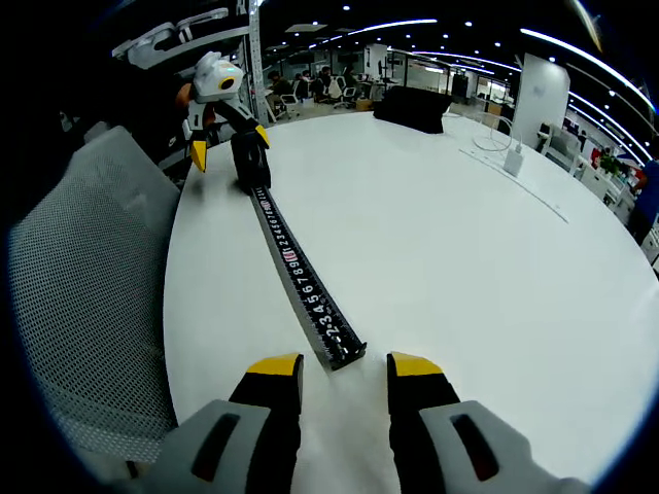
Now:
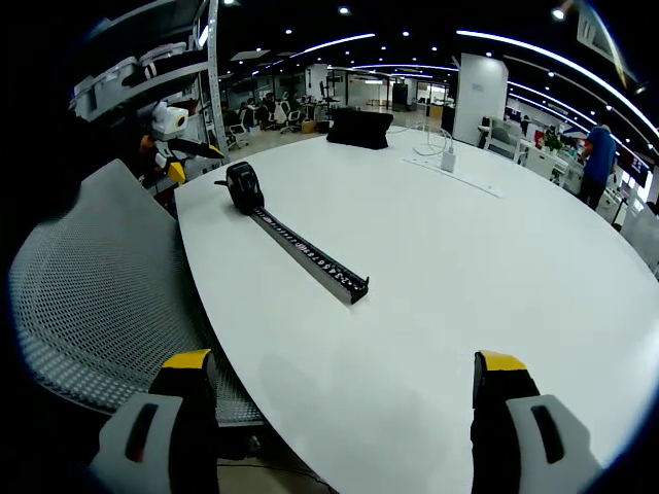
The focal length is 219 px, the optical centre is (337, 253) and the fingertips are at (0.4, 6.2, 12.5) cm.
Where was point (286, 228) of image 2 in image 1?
[282, 222]
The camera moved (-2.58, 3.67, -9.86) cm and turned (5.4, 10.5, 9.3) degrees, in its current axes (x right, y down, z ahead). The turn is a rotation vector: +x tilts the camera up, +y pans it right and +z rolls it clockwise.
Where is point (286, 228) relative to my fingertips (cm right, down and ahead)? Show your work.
Match in image 1: (282, 222)
Lens distortion: small
Without the rotation = (282, 222) rotated by (-5.4, -10.5, -9.3) degrees = (235, 255)
Parallax in x = 235 - 286 = -51 px
Pixels from centre = 235 - 337 = -102 px
Depth = (focal length * move right - pixels from centre * move ahead) / parallax = (219 * (-2.58) - (-102) * (-9.86)) / (-51) = (-565.02 - 1005.72) / (-51) = -1570.74 / (-51) = 30.8 cm
Right of the camera: about -7.4 cm
Down from the camera: about -3.5 cm
From the fingertips = (right, down, depth) - fingertips = (-7.4, -3.5, 30.8) - (0.4, 6.2, 12.5) = (-7.8, -9.7, 18.3) cm
Between the fingers? no
